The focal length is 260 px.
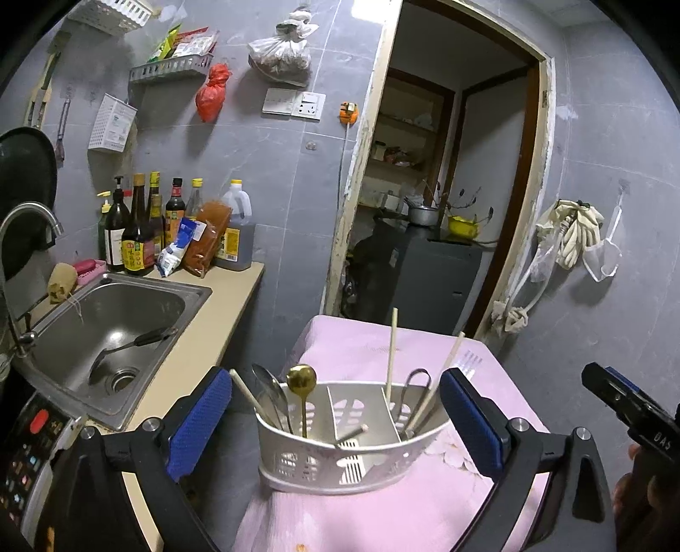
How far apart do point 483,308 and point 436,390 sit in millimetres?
962

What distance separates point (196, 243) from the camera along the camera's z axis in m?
0.609

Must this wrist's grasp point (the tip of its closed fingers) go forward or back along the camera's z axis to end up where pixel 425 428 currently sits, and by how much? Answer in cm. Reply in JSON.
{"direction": "forward", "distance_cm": 10.6}

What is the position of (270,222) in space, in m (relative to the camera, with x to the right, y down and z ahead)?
(-0.195, -0.219, 0.744)

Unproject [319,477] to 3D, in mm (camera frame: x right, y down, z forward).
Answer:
(-16, 175, 209)

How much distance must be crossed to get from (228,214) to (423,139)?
6.175 ft

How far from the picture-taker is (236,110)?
0.579 m

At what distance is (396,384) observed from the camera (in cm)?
25.4

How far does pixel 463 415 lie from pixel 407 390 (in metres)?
0.178

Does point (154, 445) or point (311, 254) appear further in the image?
point (311, 254)

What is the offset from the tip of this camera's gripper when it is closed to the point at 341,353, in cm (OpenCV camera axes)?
(1.0, 6.9, 33.8)

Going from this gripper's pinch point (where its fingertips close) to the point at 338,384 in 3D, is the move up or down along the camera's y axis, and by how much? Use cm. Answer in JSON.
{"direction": "down", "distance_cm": 5.0}

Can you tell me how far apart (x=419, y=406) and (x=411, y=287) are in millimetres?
1081

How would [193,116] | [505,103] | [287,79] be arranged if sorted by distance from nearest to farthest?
[287,79], [193,116], [505,103]

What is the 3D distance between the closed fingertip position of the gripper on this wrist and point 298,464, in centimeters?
13.9

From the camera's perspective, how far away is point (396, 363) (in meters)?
0.475

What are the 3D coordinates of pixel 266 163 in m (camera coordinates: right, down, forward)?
(-0.201, -0.380, 0.665)

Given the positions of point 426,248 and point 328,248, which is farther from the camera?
point 426,248

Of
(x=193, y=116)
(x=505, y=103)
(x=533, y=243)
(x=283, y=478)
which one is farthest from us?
(x=505, y=103)

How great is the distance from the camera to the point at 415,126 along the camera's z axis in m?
1.706

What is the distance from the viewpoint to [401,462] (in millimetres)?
221

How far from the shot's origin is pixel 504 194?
1.123 metres

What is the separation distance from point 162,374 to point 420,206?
1.545 m

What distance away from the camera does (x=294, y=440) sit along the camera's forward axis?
0.587 ft

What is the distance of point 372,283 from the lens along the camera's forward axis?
1585 mm

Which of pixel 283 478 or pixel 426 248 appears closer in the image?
pixel 283 478

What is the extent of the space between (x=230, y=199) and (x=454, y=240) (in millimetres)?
1133
